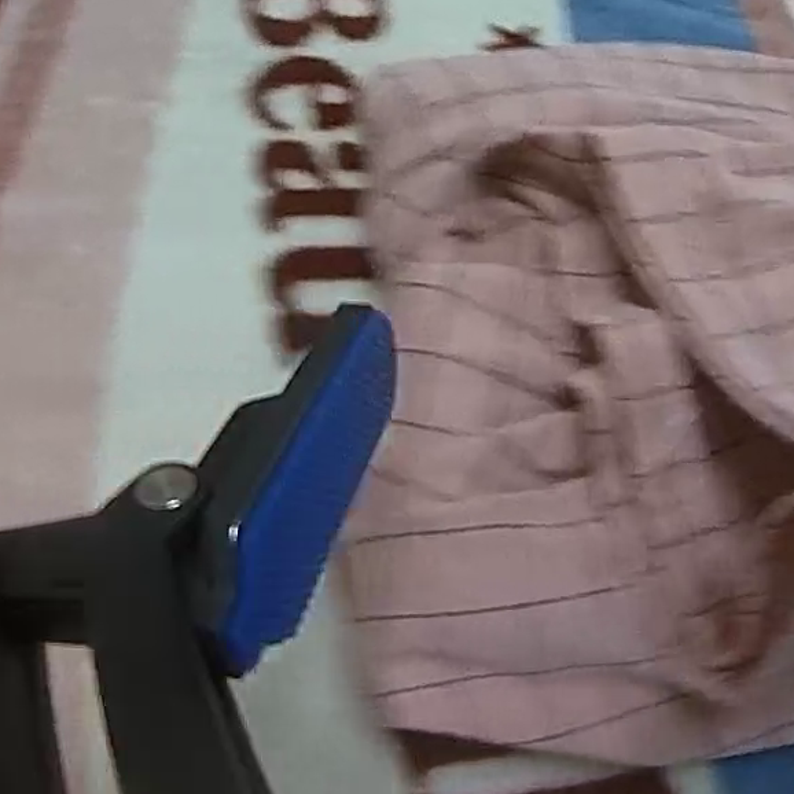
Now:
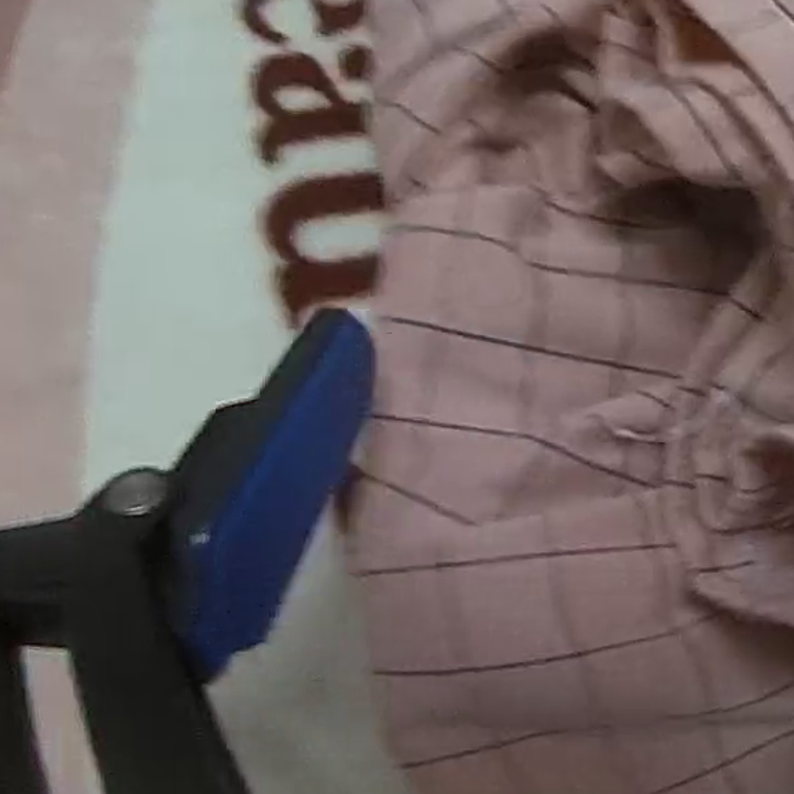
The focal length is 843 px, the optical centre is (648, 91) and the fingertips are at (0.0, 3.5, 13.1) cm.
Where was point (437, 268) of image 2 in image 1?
[423, 324]
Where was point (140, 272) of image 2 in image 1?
[158, 306]
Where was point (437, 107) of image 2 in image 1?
[430, 198]
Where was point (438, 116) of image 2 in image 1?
[430, 205]
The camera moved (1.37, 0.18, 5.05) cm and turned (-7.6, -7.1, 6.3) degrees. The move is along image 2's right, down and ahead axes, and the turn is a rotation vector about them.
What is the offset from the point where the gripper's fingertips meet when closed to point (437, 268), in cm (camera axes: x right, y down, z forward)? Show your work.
In image 1: (423, 324)
Lens distortion: large, but it mostly cancels out here
With the camera's turn undone = (423, 324) rotated by (7.6, 7.1, -6.3) degrees = (556, 220)
Shift in x = 556 − 437 = 119 px
Pixels from centre = 556 − 648 = -92 px
Depth = (focal length × move right − pixels from centre × move ahead) / shift = (843 × 1.37 − (-92) × 5.05) / 119 = (1154.91 − (-464.6)) / 119 = 1619.51 / 119 = 13.6 cm
Right of the camera ≈ -3.5 cm
Down from the camera ≈ 3.0 cm
From the fingertips = (right, down, depth) − fingertips = (-3.5, 3.0, 13.6) − (0.0, 3.5, 13.1) = (-3.5, -0.5, 0.5) cm
Between the fingers? maybe
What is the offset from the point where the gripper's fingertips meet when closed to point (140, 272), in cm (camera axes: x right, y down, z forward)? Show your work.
In image 1: (158, 306)
Lens distortion: large, but it mostly cancels out here
With the camera's turn undone = (158, 306) rotated by (7.6, 7.1, -6.3) degrees = (318, 224)
Shift in x = 318 − 140 = 178 px
Pixels from centre = 318 − 648 = -330 px
Depth = (focal length × move right − pixels from centre × move ahead) / shift = (843 × 1.37 − (-330) × 5.05) / 178 = (1154.91 − (-1666.5)) / 178 = 2821.41 / 178 = 15.9 cm
Right of the camera ≈ -11.3 cm
Down from the camera ≈ 4.0 cm
From the fingertips = (right, down, depth) − fingertips = (-11.3, 4.0, 15.9) − (0.0, 3.5, 13.1) = (-11.3, 0.5, 2.8) cm
Between the fingers? no
